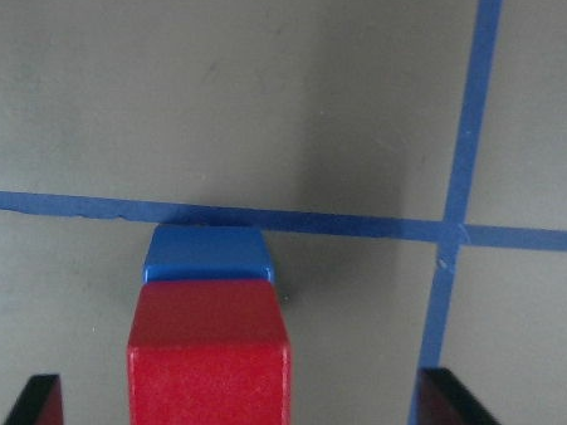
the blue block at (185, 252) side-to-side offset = left by 1.5cm
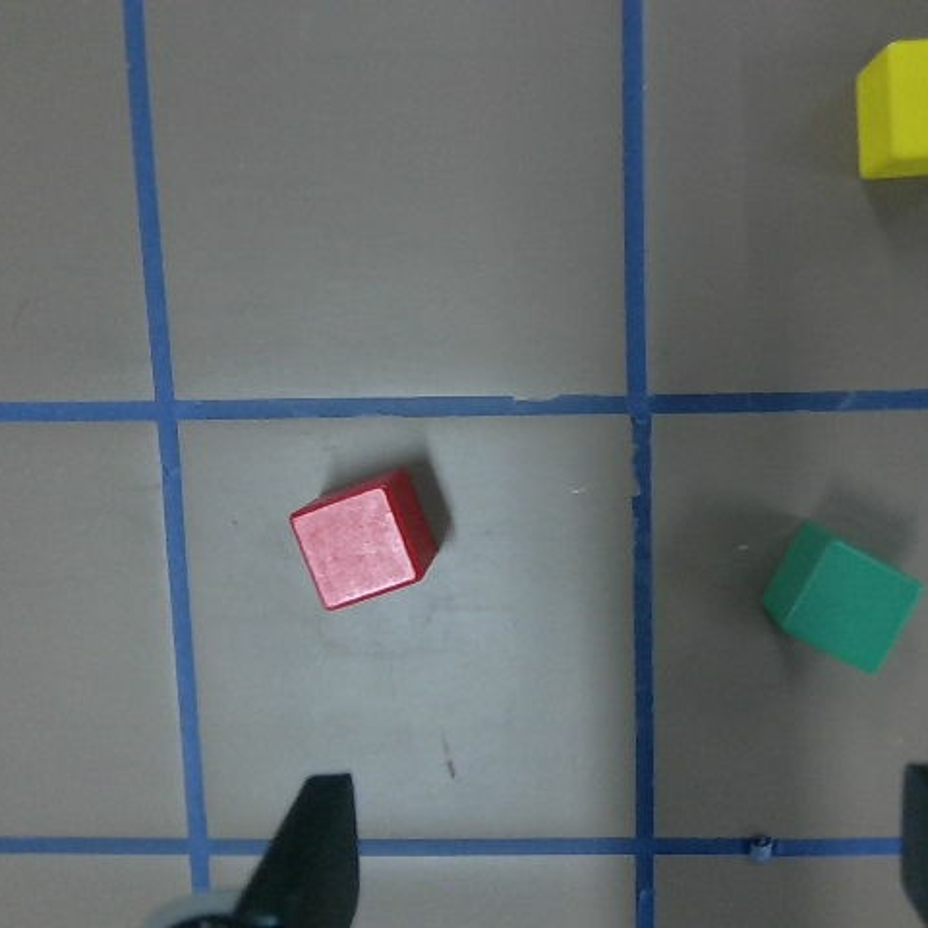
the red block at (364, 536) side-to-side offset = left by 9.9cm
